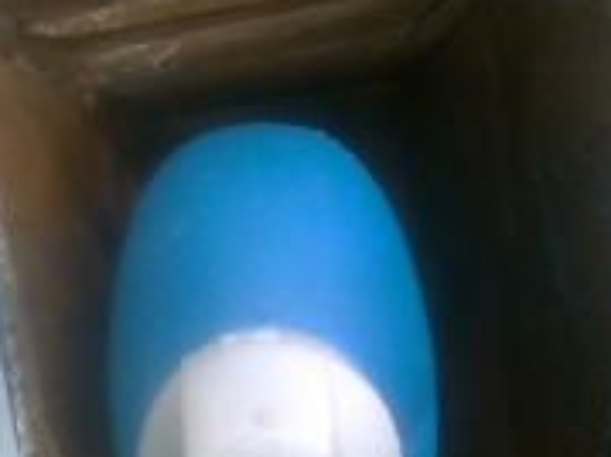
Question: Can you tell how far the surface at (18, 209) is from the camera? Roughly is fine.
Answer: 12 cm

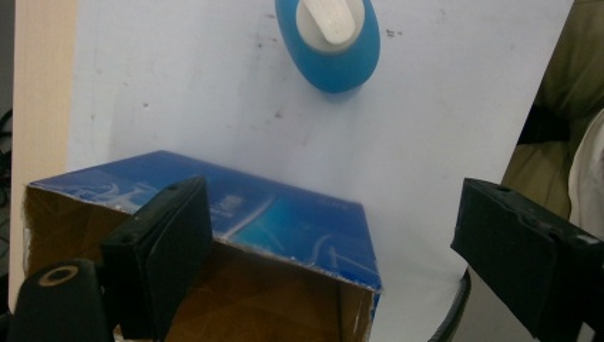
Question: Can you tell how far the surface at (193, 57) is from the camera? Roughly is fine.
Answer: 34 cm

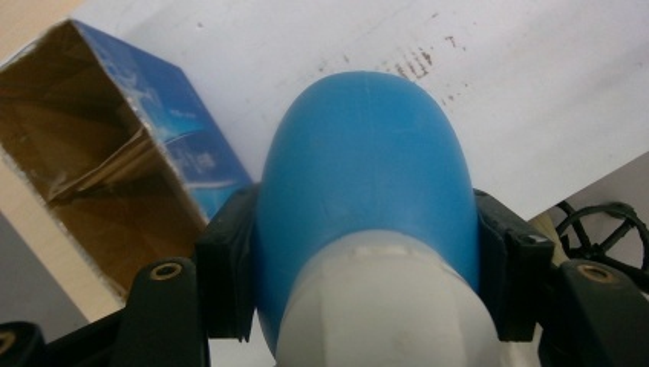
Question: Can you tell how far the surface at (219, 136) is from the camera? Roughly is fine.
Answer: 39 cm

